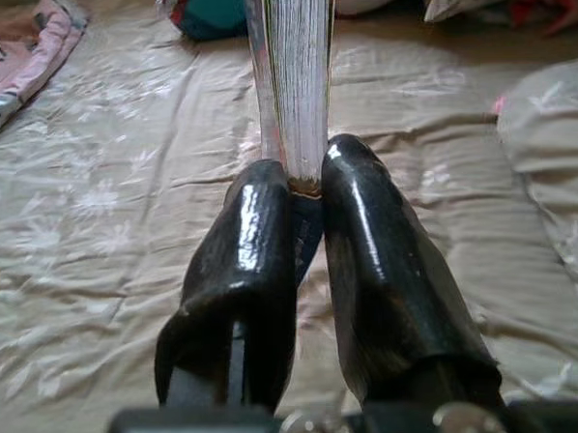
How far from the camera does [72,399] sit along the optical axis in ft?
1.378

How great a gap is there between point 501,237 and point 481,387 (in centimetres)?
48.9

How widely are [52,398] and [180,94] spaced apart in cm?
61.7

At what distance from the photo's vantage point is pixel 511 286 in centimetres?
44.6

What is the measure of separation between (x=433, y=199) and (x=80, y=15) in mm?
1118

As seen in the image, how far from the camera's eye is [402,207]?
0.075m

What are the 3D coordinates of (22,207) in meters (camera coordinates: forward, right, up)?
(0.644, -0.448, 0.015)

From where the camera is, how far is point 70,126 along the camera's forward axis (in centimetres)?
79.7

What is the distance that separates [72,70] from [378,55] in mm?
747

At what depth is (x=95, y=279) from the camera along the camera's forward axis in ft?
1.727

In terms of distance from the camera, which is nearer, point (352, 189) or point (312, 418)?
point (312, 418)

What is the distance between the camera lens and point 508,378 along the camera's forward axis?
14.90 inches

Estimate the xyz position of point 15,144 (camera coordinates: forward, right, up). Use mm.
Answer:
(772, -551, 145)

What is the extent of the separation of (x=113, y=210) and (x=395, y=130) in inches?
19.20

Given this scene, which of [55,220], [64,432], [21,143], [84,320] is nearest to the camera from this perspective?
[64,432]

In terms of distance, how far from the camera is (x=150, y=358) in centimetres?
44.1

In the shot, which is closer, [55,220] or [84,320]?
[84,320]

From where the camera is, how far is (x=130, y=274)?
0.524 metres

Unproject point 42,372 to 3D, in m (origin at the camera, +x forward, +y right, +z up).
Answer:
(0.444, -0.287, -0.181)

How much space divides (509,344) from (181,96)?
741 millimetres

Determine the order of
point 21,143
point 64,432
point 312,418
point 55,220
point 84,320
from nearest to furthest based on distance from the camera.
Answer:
point 312,418, point 64,432, point 84,320, point 55,220, point 21,143

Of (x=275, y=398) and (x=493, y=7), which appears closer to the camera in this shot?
(x=275, y=398)

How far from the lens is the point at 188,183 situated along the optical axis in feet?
2.092
